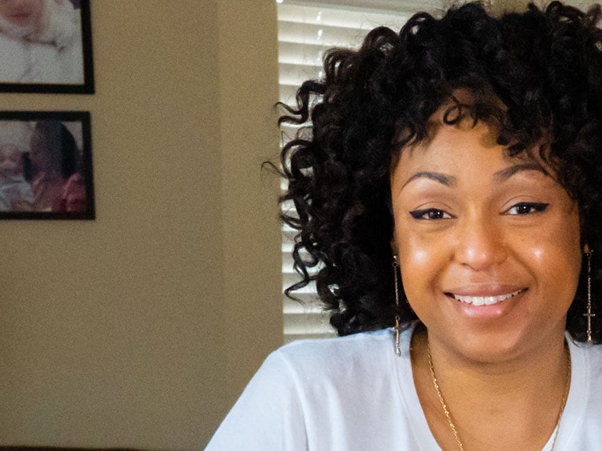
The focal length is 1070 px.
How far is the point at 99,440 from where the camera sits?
3402 mm

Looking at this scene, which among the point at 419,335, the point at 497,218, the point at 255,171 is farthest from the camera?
the point at 255,171

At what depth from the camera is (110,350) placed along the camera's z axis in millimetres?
3376

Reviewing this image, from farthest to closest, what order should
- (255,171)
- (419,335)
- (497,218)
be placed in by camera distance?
(255,171)
(419,335)
(497,218)

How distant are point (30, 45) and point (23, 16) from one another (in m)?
0.09

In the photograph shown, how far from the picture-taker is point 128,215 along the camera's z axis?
3321 mm

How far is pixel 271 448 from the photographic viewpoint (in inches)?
58.7

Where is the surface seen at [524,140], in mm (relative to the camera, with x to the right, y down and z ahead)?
(280, -107, 1382)

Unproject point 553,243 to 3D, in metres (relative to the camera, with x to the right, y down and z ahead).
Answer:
(0.32, 0.02, 1.41)

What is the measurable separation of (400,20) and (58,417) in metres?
1.66

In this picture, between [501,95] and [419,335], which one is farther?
[419,335]

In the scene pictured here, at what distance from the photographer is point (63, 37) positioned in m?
3.21

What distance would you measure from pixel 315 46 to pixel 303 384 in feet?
6.34

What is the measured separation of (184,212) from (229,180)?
19 cm

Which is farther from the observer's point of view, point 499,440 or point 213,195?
point 213,195

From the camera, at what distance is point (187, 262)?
335cm

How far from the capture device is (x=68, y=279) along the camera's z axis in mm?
3333

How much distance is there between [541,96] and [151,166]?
2.03 metres

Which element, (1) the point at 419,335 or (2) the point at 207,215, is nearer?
(1) the point at 419,335

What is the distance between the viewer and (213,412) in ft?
11.0

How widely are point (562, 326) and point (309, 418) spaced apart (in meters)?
0.39

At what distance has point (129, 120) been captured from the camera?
129 inches

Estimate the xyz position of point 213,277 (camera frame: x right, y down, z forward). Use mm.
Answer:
(-273, 164, 3325)
